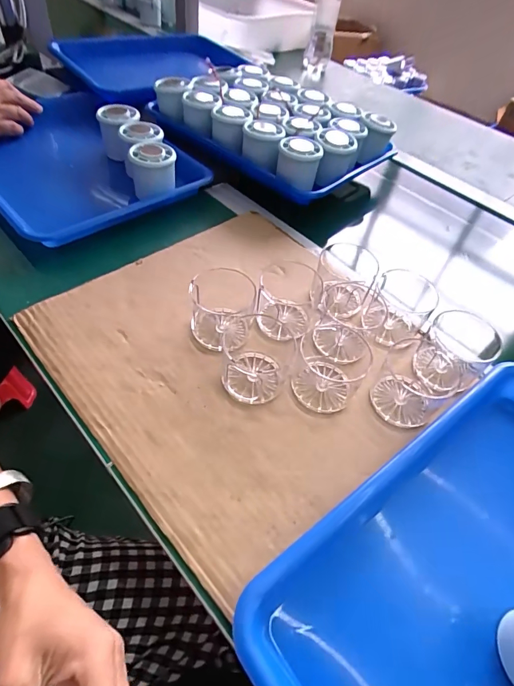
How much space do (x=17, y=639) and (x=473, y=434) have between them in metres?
0.339

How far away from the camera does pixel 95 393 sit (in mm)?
332

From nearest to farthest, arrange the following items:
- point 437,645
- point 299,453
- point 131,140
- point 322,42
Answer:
point 437,645, point 299,453, point 131,140, point 322,42

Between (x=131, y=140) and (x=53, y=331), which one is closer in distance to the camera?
(x=53, y=331)

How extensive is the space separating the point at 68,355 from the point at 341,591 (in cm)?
28.3

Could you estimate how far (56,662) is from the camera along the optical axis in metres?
0.219

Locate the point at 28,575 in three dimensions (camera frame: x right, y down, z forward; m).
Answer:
(-0.143, 0.145, 0.248)

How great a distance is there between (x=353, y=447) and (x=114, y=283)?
28.7cm

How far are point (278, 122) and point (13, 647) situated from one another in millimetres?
597

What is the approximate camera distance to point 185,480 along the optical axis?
0.296 meters

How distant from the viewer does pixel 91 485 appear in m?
1.075

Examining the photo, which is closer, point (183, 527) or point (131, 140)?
point (183, 527)

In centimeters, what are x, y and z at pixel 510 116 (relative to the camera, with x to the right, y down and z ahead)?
(134.1, -119.8, 209.9)

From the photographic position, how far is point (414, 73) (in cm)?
155.9

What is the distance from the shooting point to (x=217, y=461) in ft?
1.011

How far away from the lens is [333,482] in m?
0.307

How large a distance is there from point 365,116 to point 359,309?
338 mm

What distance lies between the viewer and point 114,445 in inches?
12.14

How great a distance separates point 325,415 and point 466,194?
1.745 ft

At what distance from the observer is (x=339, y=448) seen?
1.073 feet

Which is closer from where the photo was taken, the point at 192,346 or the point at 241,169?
the point at 192,346

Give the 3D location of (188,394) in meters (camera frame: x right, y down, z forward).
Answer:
(-0.060, 0.045, 0.345)

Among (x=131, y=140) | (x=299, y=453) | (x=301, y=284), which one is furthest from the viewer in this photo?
(x=131, y=140)
